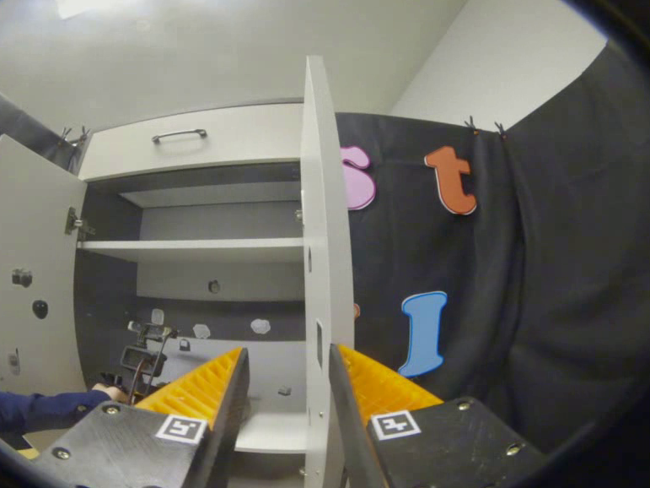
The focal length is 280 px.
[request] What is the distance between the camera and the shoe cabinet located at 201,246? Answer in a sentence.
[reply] Measured from the camera, the shoe cabinet located at 201,246 is 0.417 m away.
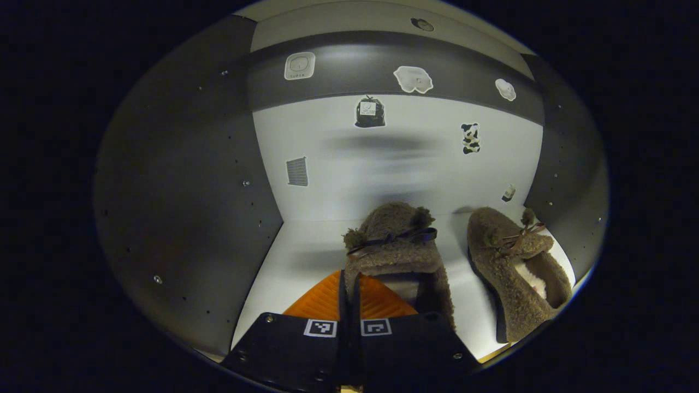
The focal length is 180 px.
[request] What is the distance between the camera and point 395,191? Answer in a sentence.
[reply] Measured from the camera, point 395,191 is 0.244 m away.
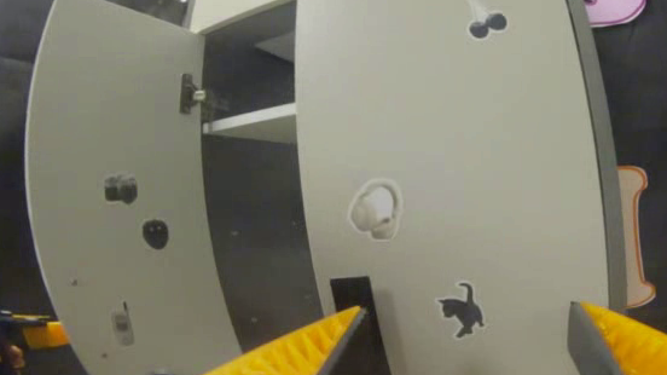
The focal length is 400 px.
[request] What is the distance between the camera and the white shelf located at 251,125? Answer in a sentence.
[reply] Measured from the camera, the white shelf located at 251,125 is 0.541 m away.
